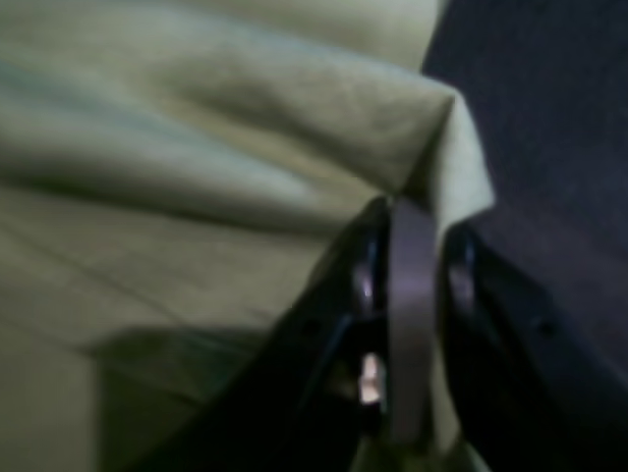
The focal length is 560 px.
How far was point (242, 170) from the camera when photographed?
13.9cm

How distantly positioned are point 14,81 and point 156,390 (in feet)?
0.244

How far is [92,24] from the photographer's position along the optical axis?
0.454 ft

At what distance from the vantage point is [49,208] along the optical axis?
14.0 cm

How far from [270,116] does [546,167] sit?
0.088 meters

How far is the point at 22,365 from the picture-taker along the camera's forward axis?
0.139 meters

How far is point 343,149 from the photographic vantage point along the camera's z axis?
14.1 cm

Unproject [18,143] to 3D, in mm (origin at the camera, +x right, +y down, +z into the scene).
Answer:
(-61, -19, 136)

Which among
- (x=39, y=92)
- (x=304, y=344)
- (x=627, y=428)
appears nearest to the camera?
(x=627, y=428)

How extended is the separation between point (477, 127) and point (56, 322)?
12.3 centimetres

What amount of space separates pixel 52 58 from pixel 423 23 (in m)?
0.088

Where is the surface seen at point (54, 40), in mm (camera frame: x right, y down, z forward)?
(-55, -42, 138)

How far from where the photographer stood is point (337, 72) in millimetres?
135

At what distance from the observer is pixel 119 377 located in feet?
0.461

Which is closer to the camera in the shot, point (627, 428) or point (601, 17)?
point (627, 428)

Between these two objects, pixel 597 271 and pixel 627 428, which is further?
pixel 597 271

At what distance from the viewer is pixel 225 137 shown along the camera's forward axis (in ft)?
0.465

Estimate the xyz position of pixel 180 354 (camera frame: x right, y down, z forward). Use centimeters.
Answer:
(-3.1, 2.9, 14.1)

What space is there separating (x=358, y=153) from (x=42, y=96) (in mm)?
69

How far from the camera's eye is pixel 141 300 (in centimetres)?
14.1

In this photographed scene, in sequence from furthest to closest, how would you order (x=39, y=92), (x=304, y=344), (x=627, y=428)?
(x=39, y=92), (x=304, y=344), (x=627, y=428)

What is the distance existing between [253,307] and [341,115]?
51 mm

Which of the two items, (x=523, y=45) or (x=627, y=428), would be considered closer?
(x=627, y=428)
